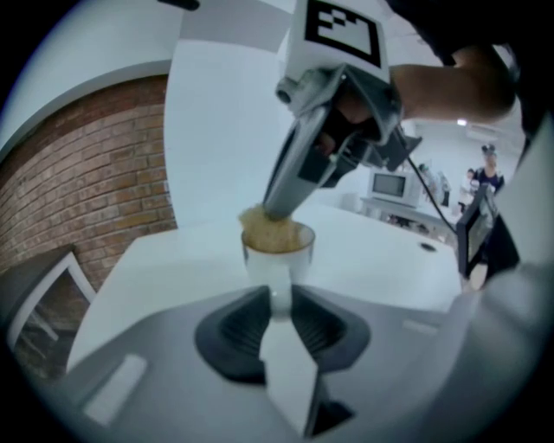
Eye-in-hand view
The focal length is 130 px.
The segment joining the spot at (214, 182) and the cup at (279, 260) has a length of 15 in.
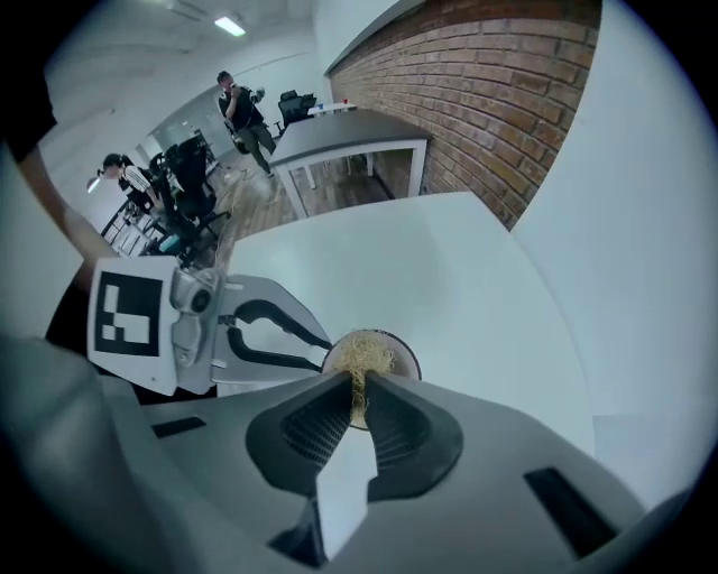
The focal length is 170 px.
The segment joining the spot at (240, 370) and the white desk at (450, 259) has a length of 13 in.
